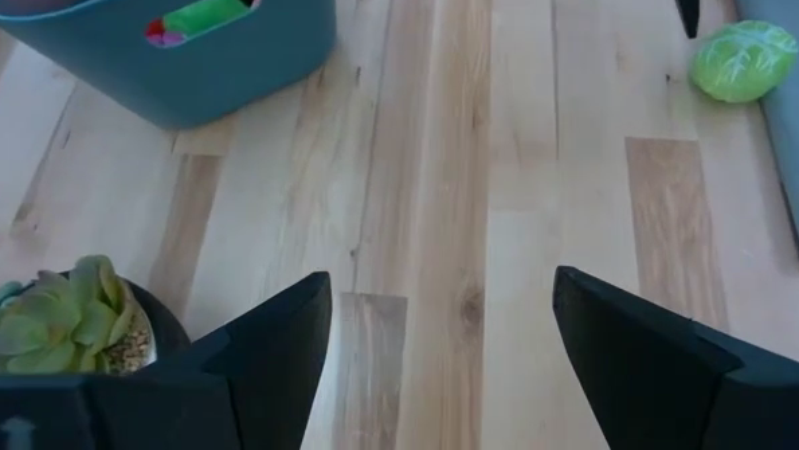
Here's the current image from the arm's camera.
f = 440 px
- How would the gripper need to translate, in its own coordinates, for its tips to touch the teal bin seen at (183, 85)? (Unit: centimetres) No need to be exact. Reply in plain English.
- Head 14 cm left, 4 cm up and 17 cm forward.
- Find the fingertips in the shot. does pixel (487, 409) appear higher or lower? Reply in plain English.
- Pixel (487, 409) is lower in the shot.
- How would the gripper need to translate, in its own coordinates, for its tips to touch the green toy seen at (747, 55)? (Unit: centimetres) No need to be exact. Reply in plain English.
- Head 19 cm right, 6 cm up and 18 cm forward.
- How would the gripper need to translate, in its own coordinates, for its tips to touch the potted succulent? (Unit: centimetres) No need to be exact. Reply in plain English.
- Head 15 cm left, 5 cm down and 5 cm forward.
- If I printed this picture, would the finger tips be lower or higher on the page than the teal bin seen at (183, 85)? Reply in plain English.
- The finger tips are lower in the picture.
